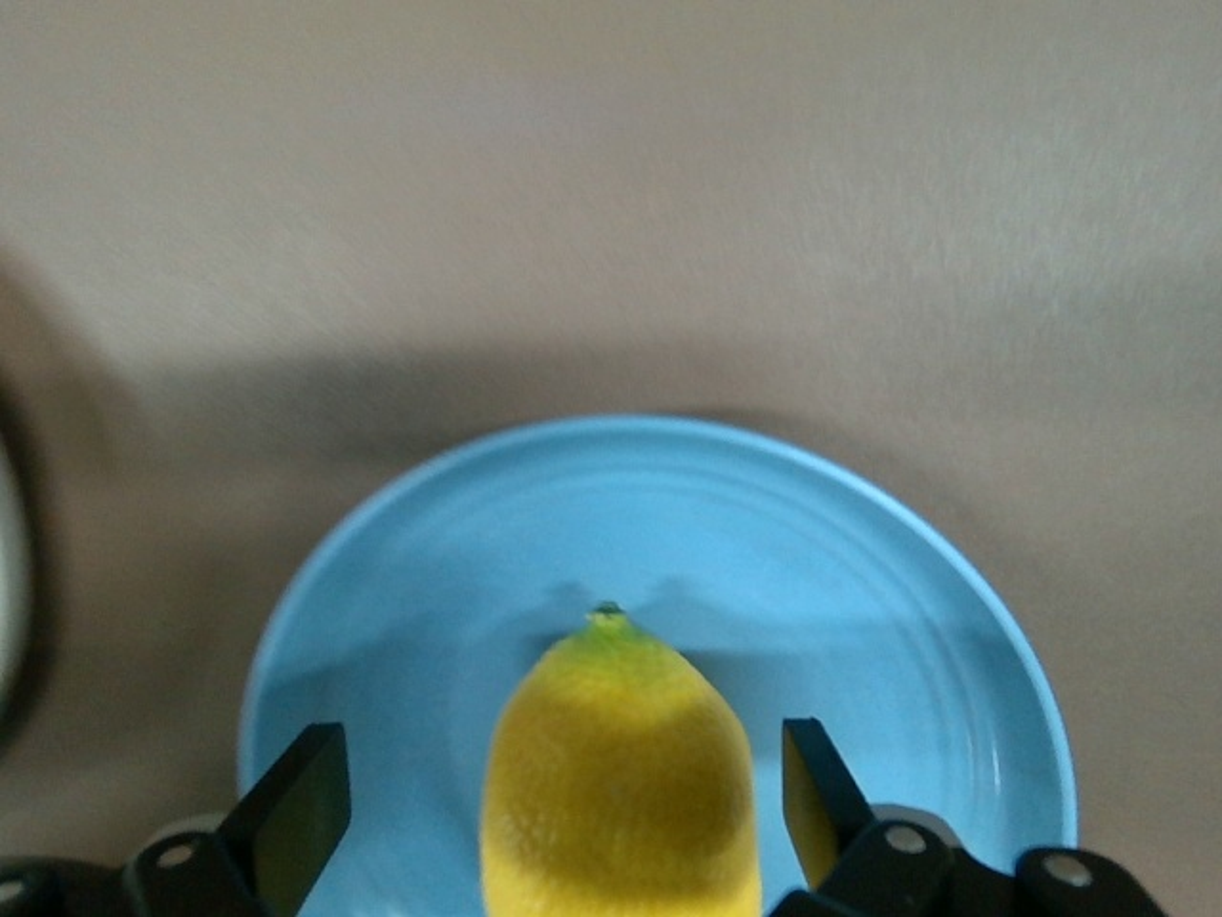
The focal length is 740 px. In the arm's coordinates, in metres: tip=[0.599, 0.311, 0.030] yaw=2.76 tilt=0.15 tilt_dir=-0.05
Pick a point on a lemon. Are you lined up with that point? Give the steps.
Lemon: at (617, 812)
Where the gripper would land: (567, 730)
Gap right in the image ~ 0.014 m
Gap up in the image ~ -0.003 m
Image right, in the arm's axes = (cos(yaw), sin(yaw)) = (cos(2.76), sin(2.76)) = (-0.928, 0.372)
Image up, in the arm's axes = (-sin(yaw), cos(yaw)) = (-0.372, -0.928)
Move = gap right * image right + gap up * image up = 0.014 * (-0.928, 0.372) + (-0.003) * (-0.372, -0.928) = (-0.012, 0.008) m
Target = tip + move = (0.599, 0.311) + (-0.012, 0.008) = (0.587, 0.319) m
Length of the move = sqrt((-0.012)**2 + 0.008**2) = 0.014 m
Lined up (within 0.02 m)? 0.014 < 0.02, so yes
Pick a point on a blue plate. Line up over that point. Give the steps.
Blue plate: at (804, 591)
Where the gripper would land: (567, 730)
Gap right in the image ~ 0.054 m
Gap up in the image ~ 0.023 m
Image right, in the arm's axes = (cos(yaw), sin(yaw)) = (cos(2.76), sin(2.76)) = (-0.928, 0.372)
Image up, in the arm's axes = (-sin(yaw), cos(yaw)) = (-0.372, -0.928)
Move = gap right * image right + gap up * image up = 0.054 * (-0.928, 0.372) + 0.023 * (-0.372, -0.928) = (-0.059, -0.001) m
Target = tip + move = (0.599, 0.311) + (-0.059, -0.001) = (0.540, 0.310) m
Length of the move = sqrt((-0.059)**2 + (-0.001)**2) = 0.059 m
Lined up already (within 0.02 m)? 0.059 >= 0.02, so no
